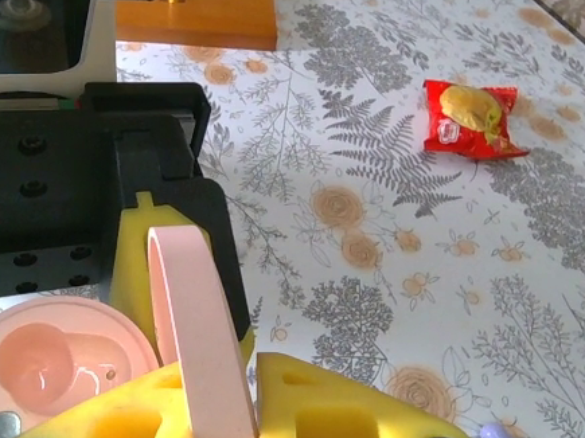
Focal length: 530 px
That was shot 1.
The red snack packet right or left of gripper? Right
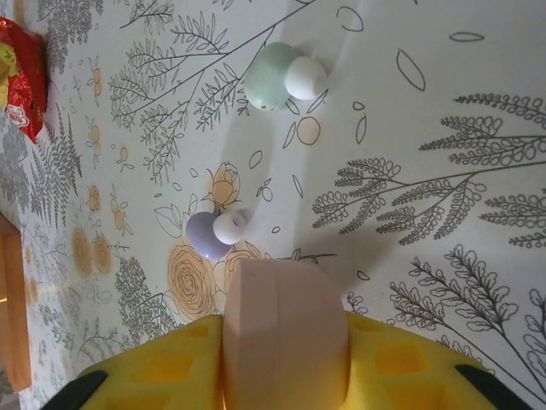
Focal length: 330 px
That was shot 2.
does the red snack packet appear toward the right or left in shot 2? Left
